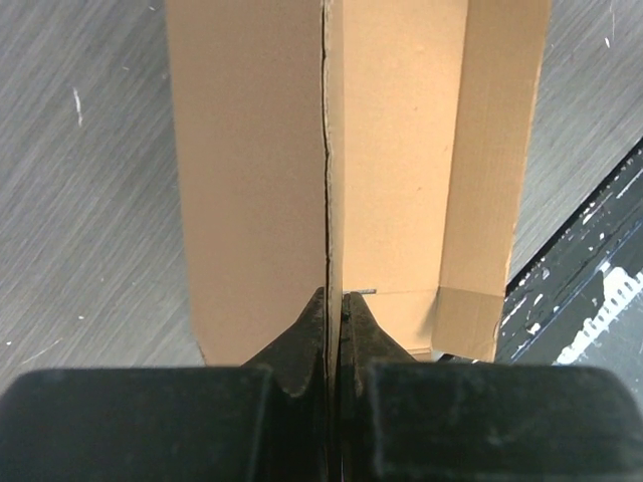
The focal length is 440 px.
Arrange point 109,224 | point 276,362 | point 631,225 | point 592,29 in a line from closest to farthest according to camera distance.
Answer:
point 276,362
point 109,224
point 592,29
point 631,225

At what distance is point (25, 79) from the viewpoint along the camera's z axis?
0.961 feet

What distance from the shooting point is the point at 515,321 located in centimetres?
43.1

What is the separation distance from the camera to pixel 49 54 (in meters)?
0.291

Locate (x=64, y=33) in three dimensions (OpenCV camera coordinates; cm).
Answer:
(-16.7, -13.5, 28.9)

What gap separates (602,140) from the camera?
386 millimetres

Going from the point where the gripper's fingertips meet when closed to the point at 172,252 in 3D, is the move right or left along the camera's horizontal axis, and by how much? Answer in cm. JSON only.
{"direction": "left", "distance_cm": 12.1}

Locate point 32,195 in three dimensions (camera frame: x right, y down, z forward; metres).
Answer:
(-0.204, -0.032, 0.315)

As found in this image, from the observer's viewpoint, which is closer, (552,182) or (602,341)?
(552,182)

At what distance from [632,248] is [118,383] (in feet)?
1.695

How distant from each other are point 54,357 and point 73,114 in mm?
192

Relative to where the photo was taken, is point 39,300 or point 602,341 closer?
point 39,300

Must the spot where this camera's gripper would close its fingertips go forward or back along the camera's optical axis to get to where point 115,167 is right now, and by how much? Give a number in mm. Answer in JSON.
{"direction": "forward", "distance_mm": 170}

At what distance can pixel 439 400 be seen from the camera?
0.103 ft

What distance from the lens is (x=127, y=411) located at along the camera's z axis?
0.105 ft

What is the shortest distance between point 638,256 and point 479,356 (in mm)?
205

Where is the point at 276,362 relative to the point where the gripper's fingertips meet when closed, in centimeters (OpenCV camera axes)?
(-1.3, 0.4, -6.7)

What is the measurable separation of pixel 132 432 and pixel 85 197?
334 mm

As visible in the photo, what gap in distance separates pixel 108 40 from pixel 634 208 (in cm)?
48.2

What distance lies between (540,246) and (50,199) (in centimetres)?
41.7

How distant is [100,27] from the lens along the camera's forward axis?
11.48 inches

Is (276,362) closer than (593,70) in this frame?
Yes

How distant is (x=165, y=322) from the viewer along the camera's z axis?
0.363 meters

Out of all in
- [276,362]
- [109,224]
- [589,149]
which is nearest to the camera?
[276,362]

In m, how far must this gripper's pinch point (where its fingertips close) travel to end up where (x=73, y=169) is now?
0.254

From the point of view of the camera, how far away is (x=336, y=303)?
11.9 cm

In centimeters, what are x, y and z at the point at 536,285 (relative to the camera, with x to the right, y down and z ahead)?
(21.5, 4.5, 42.2)
